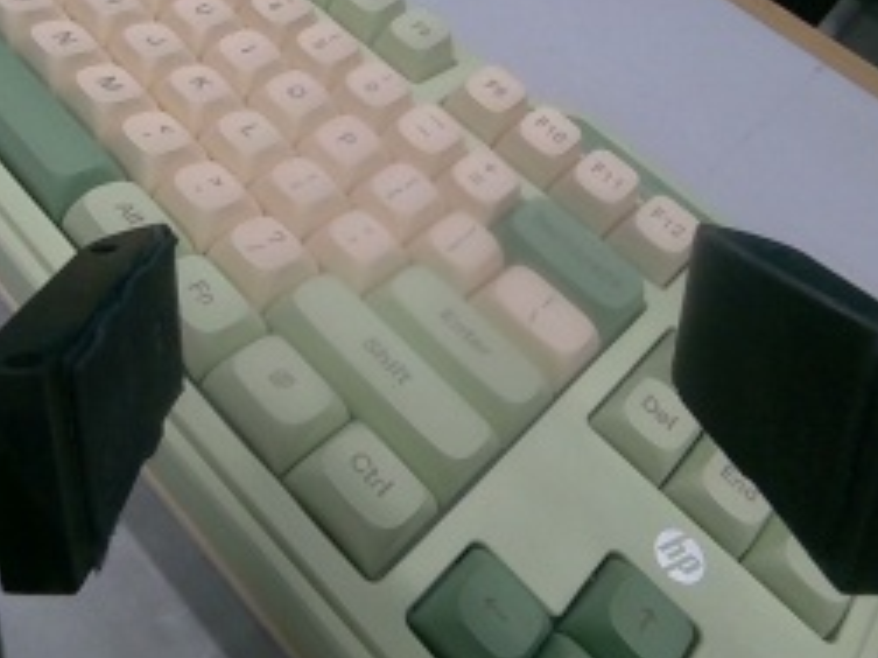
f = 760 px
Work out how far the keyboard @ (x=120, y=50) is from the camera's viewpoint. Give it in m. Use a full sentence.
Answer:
Relative to the camera, the keyboard @ (x=120, y=50) sits at a depth of 0.188 m.
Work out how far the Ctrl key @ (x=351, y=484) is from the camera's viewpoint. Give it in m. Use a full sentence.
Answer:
Relative to the camera, the Ctrl key @ (x=351, y=484) sits at a depth of 0.129 m.
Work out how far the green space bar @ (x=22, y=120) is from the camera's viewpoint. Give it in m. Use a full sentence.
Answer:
Relative to the camera, the green space bar @ (x=22, y=120) sits at a depth of 0.163 m.
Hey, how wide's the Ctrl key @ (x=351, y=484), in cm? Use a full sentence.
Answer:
For the Ctrl key @ (x=351, y=484), the width is 2.2 cm.
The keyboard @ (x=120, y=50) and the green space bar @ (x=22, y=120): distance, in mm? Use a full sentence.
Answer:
The distance of the keyboard @ (x=120, y=50) from the green space bar @ (x=22, y=120) is about 36 mm.
